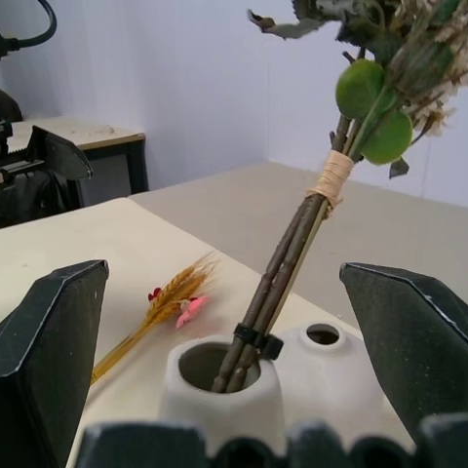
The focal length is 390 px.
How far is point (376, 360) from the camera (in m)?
0.087
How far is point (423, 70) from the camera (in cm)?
14.0
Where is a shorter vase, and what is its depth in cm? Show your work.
Location: (250, 411)
Endpoints: (162, 397), (281, 393)
Apparent span = √((281 - 162)² + (397 - 393)²) = 119 px
Real span ≈ 4.2 cm
Depth = focal length × real span / apparent span = 390 × 4.2 / 119 = 13.8 cm
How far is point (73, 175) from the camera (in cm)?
25.1
